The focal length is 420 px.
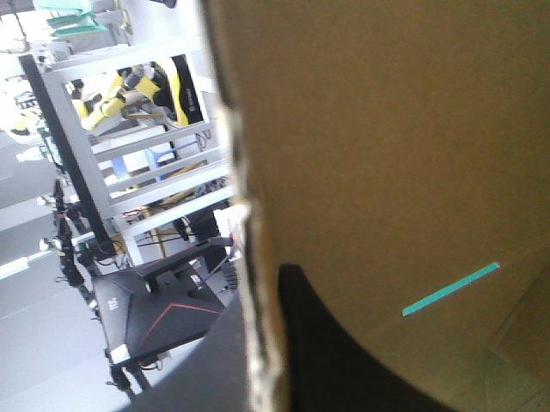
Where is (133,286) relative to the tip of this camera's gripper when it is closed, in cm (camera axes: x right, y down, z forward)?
(-49.5, 33.3, 140.8)

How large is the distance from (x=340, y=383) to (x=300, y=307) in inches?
1.06

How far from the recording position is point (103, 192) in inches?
70.43

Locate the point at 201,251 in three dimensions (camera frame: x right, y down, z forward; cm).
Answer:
(-25.4, 24.1, 153.9)

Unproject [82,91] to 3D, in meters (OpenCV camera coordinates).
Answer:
(-1.431, -0.706, 3.234)

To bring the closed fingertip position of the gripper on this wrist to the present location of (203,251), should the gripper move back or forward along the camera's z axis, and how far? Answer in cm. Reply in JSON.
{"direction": "forward", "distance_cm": 142.3}

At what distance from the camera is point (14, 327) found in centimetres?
332.9

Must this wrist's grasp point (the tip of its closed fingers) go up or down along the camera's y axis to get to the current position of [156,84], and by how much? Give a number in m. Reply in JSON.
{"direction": "up", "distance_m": 0.842}

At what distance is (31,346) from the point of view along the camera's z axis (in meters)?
3.14

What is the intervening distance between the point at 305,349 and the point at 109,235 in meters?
1.93

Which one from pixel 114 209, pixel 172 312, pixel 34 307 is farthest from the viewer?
pixel 34 307

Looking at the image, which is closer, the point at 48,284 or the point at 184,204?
the point at 184,204

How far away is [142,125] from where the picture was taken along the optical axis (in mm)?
4257

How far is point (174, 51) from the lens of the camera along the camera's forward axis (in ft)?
5.92

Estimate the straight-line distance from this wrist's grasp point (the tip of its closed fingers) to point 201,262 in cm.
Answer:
157.1

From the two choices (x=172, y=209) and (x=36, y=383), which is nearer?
(x=172, y=209)

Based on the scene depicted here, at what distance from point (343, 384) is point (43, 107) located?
5.853 feet

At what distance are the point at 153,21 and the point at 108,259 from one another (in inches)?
98.18

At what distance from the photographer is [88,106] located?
3.28m

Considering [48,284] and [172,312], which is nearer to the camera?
[172,312]

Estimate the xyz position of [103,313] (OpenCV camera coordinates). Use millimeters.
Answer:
(-571, 440, 1455)

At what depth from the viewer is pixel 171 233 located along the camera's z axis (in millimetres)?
2362

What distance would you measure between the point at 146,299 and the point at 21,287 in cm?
291.2

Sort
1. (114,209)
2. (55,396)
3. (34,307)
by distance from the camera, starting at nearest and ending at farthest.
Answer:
1. (114,209)
2. (55,396)
3. (34,307)

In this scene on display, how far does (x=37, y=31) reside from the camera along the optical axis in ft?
10.23

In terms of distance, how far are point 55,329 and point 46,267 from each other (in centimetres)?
83.3

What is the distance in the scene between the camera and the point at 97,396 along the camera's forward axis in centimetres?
270.9
